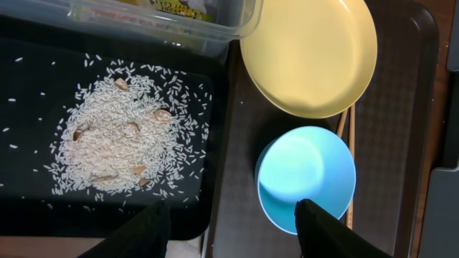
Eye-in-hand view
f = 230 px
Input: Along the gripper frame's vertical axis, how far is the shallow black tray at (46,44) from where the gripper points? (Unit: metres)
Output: Target offset 0.048 meters up.
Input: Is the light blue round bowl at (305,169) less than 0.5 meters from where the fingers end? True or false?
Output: True.
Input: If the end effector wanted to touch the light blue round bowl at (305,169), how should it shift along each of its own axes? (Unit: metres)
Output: Shift 0.096 meters right, 0.107 meters down and 0.178 meters forward.
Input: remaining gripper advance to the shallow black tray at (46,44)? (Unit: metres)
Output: Estimated 0.173 meters.
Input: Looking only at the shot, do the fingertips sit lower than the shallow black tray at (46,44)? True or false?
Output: True.
